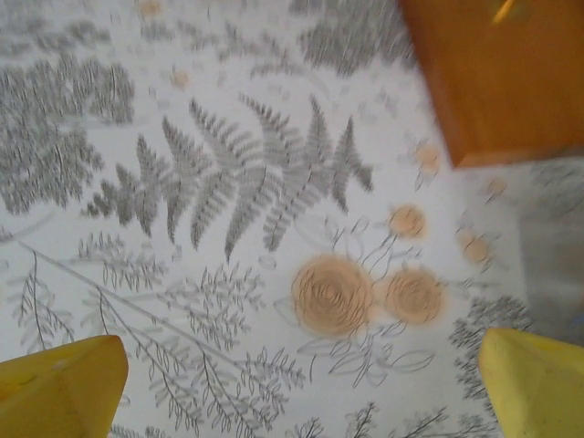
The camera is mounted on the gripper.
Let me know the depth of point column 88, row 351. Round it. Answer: 0.08 metres.
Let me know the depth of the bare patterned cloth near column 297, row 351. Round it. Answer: 0.17 metres.
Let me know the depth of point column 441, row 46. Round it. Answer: 0.21 metres.
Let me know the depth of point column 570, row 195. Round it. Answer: 0.20 metres.
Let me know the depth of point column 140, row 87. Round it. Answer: 0.22 metres.
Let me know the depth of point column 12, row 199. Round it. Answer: 0.19 metres.
